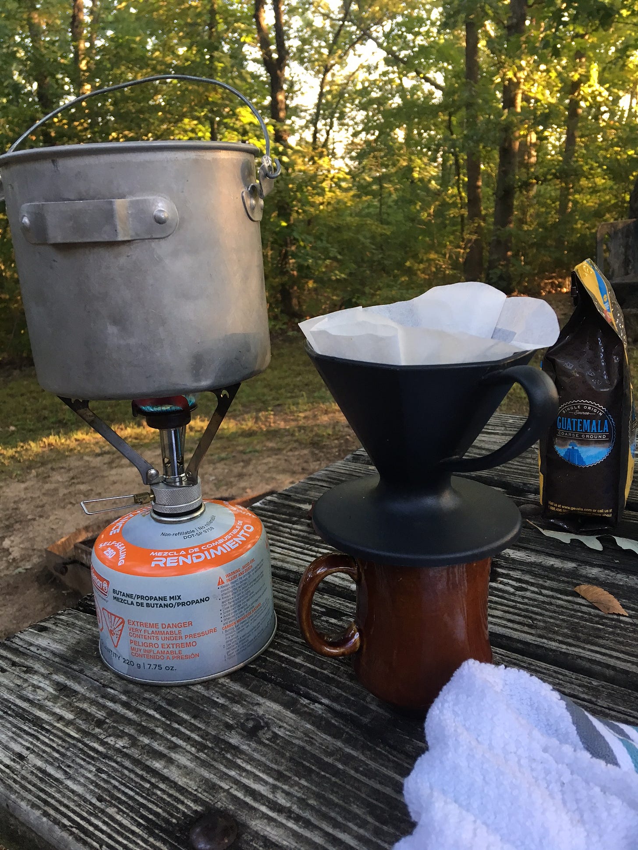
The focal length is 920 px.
Before I do anything, I need to know how wide the fuel canister at (x=183, y=595) is. Measure in centimetres. Round it.
11 centimeters
For a two-finger grasp, how wide is the black pour-over dripper at (x=427, y=459)? Measure in centimetres. Round it.
14 centimeters
Work out how long the brown ceramic mug at (x=404, y=624) is. Measure in centimetres. Round it.
11 centimeters
Compute the depth of the brown ceramic mug at (x=404, y=624) in camera coordinates. Measure in centimetres. Round it.
51 centimeters
